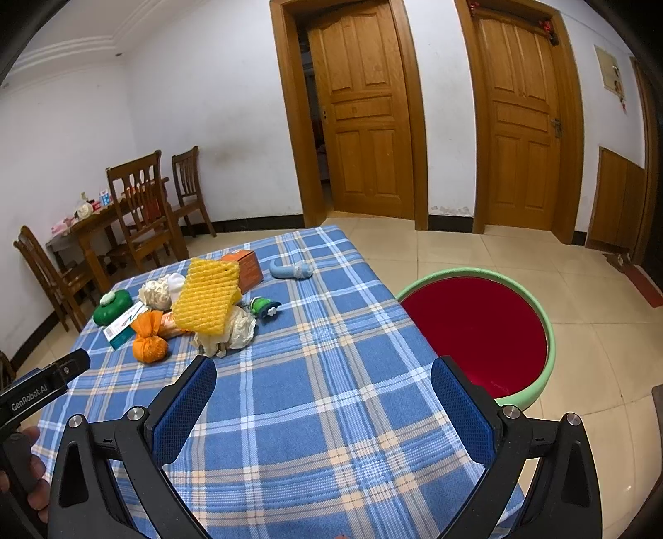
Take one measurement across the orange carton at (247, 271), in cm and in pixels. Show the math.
True size ≈ 5.8 cm
Edge pixels: (235, 251), (256, 285)
Size in pixels = sqrt((256 - 235)^2 + (285 - 251)^2) = 40 px
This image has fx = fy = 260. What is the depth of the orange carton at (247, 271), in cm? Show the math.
Depth = focal length * true size / size in pixels = 260 * 5.8 / 40 = 37.7 cm
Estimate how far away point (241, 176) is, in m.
2.006
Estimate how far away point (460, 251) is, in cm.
148.1
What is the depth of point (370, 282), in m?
0.336
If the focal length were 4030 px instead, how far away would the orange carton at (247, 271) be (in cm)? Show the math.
Depth = focal length * true size / size in pixels = 4030 * 5.8 / 40 = 584.4 cm
